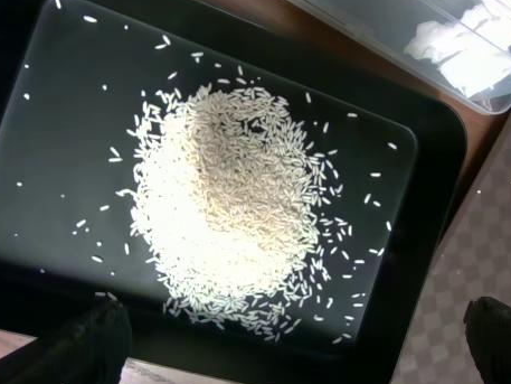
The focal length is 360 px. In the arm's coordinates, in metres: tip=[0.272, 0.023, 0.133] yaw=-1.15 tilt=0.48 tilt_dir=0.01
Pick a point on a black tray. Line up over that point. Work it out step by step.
Black tray: at (16, 300)
Spot straight below the gripper: (250, 238)
Error right in the picture: about -0.130 m
Error up in the picture: about -0.032 m
Picture right, in the arm's axes = (cos(yaw), sin(yaw)) = (cos(-1.15), sin(-1.15)) = (0.408, -0.913)
Picture up, in the arm's axes = (-sin(yaw), cos(yaw)) = (0.913, 0.408)
Move = error right * picture right + error up * picture up = -0.130 * (0.408, -0.913) + (-0.032) * (0.913, 0.408) = (-0.082, 0.106) m
Goal = tip + move = (0.272, 0.023) + (-0.082, 0.106) = (0.190, 0.129) m
Length of the move = sqrt((-0.082)^2 + 0.106^2) = 0.134 m
Lined up already (within 0.02 m)? 0.134 >= 0.02, so no
